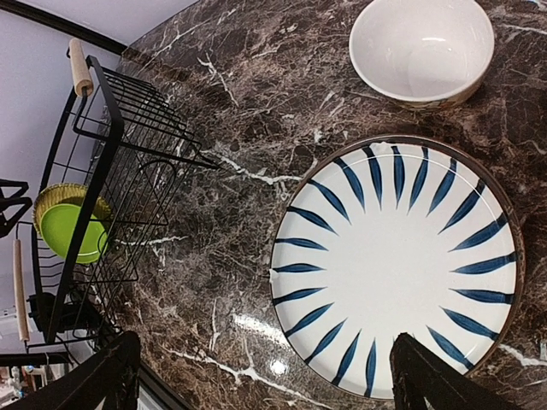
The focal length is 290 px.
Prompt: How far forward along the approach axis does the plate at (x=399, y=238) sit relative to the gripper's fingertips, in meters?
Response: ~0.113 m

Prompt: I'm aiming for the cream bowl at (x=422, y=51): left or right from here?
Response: Right

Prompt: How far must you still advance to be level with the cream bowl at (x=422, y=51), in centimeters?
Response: ~19.0 cm

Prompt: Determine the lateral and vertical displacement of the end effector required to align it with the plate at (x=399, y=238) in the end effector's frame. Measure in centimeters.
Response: Right by 10.1 cm; down by 2.4 cm

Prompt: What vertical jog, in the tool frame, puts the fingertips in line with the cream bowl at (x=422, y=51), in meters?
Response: Up by 0.121 m

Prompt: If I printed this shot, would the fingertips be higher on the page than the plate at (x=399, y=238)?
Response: No

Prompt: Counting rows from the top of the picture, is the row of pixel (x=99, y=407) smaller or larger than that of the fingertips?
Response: Larger

